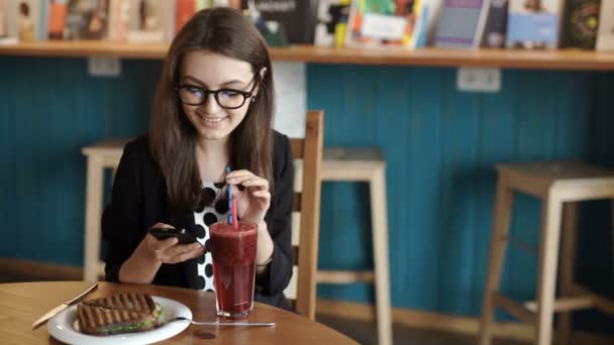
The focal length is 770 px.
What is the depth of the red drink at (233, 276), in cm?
113.8
